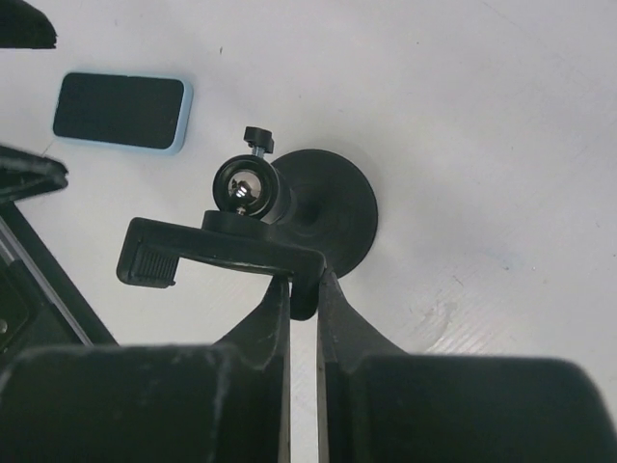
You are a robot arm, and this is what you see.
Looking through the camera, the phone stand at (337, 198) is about 308 mm away.
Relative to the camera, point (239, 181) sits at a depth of 144 mm.
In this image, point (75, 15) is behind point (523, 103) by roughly 112 mm.
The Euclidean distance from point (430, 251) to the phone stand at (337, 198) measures 85 mm.
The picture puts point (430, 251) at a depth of 299 mm.
